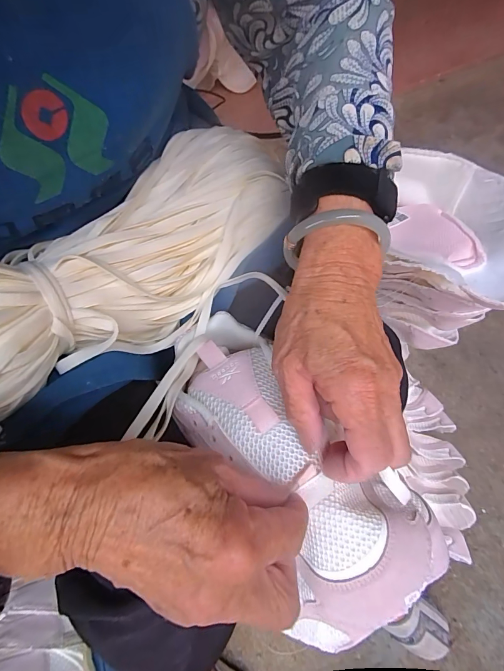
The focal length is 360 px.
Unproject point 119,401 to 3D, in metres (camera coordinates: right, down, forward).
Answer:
(-0.096, 0.048, 0.260)

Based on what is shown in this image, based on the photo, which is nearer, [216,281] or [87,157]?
[87,157]

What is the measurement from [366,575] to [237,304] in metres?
0.21

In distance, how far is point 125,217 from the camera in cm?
27.6

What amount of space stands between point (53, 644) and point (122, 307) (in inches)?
15.22

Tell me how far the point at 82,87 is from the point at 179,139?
0.12 meters

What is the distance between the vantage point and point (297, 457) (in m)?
0.23

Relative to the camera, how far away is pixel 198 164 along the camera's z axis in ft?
1.03

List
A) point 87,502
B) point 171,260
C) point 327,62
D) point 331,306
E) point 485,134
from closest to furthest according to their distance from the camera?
point 87,502 → point 331,306 → point 327,62 → point 171,260 → point 485,134

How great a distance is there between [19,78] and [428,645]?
0.74 m

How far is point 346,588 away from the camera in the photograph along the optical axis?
0.652 ft

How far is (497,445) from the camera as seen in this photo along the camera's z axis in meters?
0.64

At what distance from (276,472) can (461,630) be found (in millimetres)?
566

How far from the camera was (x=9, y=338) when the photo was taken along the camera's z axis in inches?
8.29

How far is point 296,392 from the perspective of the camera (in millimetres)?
211

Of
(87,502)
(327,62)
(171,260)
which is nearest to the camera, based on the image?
(87,502)

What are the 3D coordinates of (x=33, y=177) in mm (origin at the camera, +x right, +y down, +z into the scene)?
(-135, -98, 221)

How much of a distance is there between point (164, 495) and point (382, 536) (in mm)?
132

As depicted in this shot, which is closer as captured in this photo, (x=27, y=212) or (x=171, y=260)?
(x=27, y=212)

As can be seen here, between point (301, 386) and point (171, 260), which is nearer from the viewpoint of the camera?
point (301, 386)

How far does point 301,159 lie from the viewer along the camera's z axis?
235 millimetres

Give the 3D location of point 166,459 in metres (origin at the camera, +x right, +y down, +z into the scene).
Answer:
(-0.039, 0.056, 0.162)

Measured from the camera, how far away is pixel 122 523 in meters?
0.15
